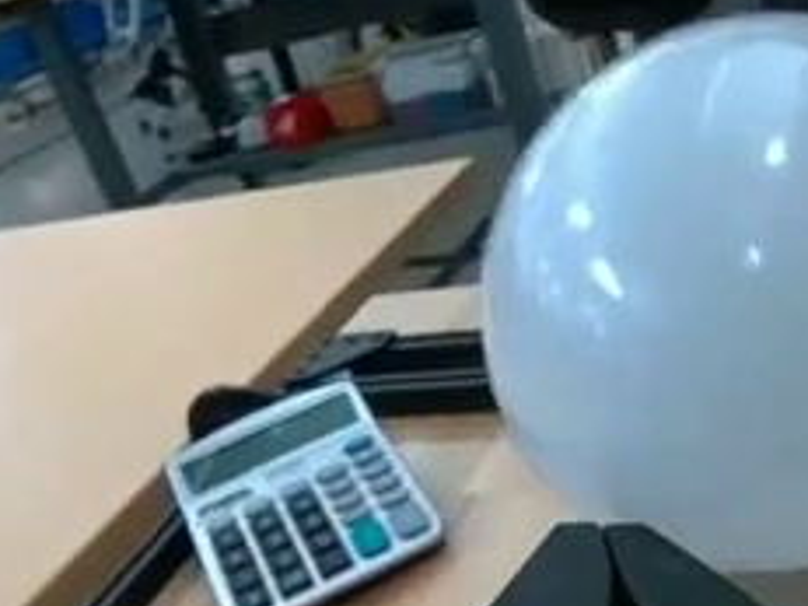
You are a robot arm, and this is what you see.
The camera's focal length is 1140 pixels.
Is a left pan the correct fix for the bulb being off-centre?
=> No.
Imagine a barrier running down the right edge of the frame. Which would be nearer to it sideways, the calculator or the bulb?
=> The bulb.
Moving at the same steady speed straight from the camera, which could the gripper reach last, the bulb or the calculator?
=> The calculator.
A robot reported the bulb as the more distant object compared with the calculator. Was that report accurate?
=> No.
